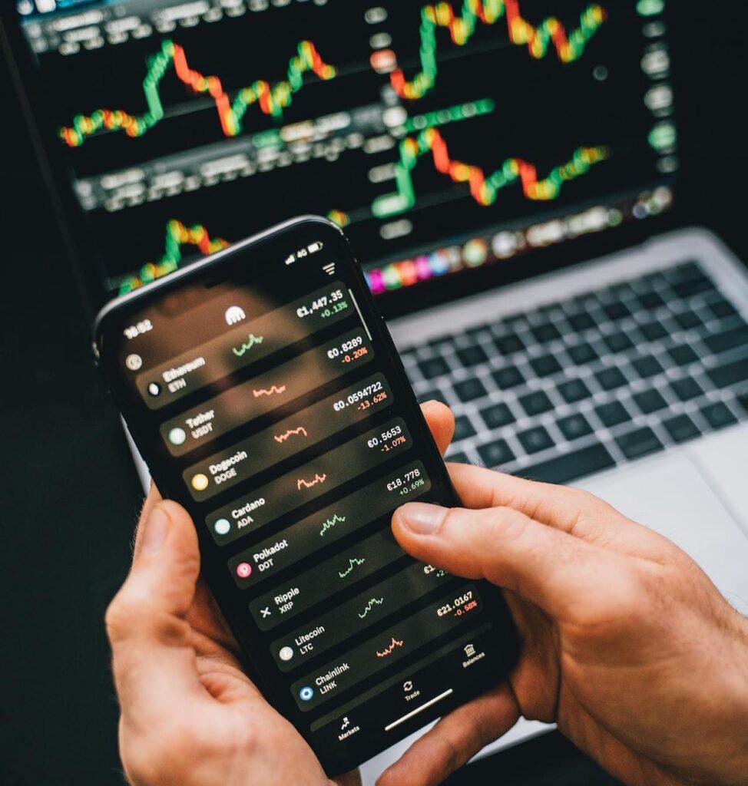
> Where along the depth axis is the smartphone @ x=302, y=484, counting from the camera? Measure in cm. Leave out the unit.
33.2
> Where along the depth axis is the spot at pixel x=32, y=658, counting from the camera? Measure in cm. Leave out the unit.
38.0
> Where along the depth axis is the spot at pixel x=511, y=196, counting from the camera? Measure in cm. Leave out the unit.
45.9
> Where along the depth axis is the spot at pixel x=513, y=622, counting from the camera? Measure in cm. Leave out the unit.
35.8
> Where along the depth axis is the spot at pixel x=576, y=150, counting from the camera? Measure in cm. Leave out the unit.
45.9
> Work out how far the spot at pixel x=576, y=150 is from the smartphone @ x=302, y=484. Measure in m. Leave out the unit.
0.198
